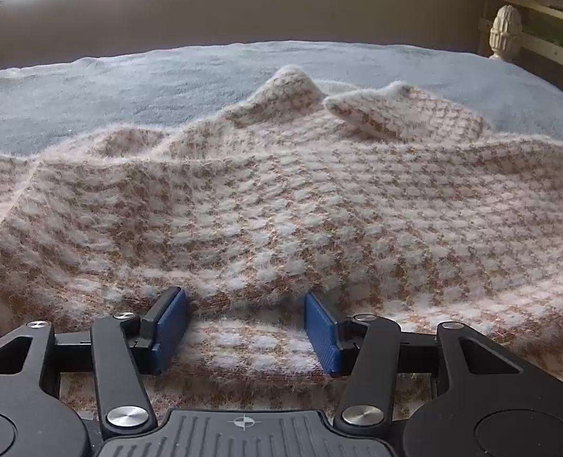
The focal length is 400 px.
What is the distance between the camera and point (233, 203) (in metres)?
0.203

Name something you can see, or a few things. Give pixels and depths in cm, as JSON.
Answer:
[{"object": "white ornament", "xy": [505, 32], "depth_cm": 77.1}, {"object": "fuzzy beige-and-white houndstooth sweater", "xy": [244, 199], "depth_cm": 20.4}, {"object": "grey-blue bed cover", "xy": [43, 98], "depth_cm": 40.8}]

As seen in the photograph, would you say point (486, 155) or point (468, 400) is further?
point (486, 155)

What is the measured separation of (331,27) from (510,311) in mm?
1382

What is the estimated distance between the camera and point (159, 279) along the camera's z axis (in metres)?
0.158

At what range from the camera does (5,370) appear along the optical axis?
0.076 m

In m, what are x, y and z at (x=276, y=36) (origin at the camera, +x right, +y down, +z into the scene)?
(-0.009, -0.668, 1.285)

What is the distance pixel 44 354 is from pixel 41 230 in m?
0.104

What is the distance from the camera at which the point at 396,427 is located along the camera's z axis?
67mm

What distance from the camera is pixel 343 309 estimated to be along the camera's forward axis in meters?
0.160

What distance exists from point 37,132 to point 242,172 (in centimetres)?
23.9

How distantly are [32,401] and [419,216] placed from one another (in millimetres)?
185

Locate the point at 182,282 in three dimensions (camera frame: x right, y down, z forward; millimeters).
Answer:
(-41, 22, 160)

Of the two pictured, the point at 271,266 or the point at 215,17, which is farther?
the point at 215,17

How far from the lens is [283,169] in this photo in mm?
219

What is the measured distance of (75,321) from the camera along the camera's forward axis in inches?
5.42

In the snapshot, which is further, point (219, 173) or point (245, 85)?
point (245, 85)

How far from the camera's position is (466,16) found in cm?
131.8
